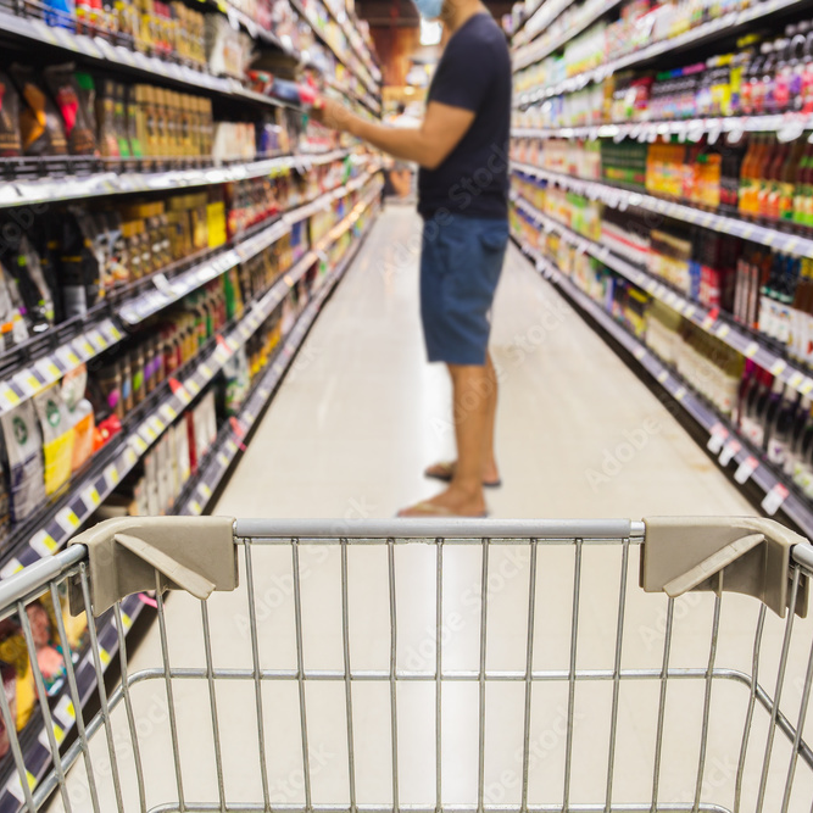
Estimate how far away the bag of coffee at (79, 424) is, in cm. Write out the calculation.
Edges: (71, 371), (85, 462)
True size ≈ 22.9 cm
Apparent size = √((85 − 71)² + (462 − 371)²) = 92 px
Focal length ≈ 800 px
Distance from the camera = focal length × true size / apparent size = 800 × 22.9 / 92 = 199.1 cm
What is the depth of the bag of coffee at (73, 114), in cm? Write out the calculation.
Edges: (64, 64), (93, 154)
True size ≈ 24.1 cm
Apparent size = √((93 − 64)² + (154 − 64)²) = 95 px
Distance from the camera = focal length × true size / apparent size = 800 × 24.1 / 95 = 202.9 cm
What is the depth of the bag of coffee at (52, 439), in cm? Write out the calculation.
Edges: (48, 388), (63, 485)
True size ≈ 22.8 cm
Apparent size = √((63 − 48)² + (485 − 388)²) = 98 px
Distance from the camera = focal length × true size / apparent size = 800 × 22.8 / 98 = 186.1 cm
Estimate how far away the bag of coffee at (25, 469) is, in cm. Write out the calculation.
Edges: (18, 406), (31, 513)
True size ≈ 23.2 cm
Apparent size = √((31 − 18)² + (513 − 406)²) = 108 px
Distance from the camera = focal length × true size / apparent size = 800 × 23.2 / 108 = 171.9 cm
